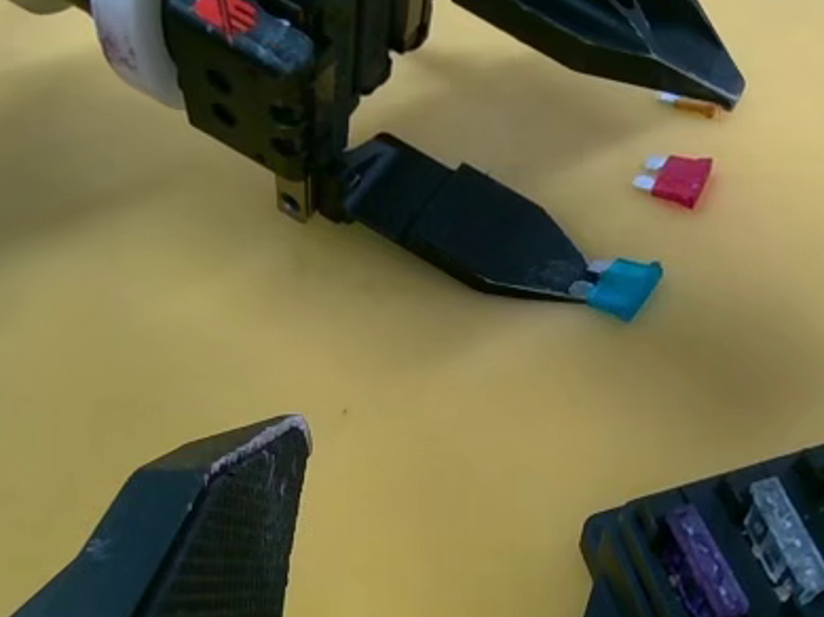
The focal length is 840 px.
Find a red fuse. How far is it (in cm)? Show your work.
Pixel: (679, 180)
Edge pixels: (645, 165), (706, 185)
Size in the image = sqrt((706 - 645)^2 + (185 - 165)^2) = 64 px
Physical size: about 2.0 cm
Distance = focal length * physical size / size in the image = 840 * 2.0 / 64 = 26.2 cm
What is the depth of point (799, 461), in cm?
15.4
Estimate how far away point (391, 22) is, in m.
0.200
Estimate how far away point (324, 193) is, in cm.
21.4
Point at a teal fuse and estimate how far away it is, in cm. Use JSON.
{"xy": [626, 286], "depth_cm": 21.2}
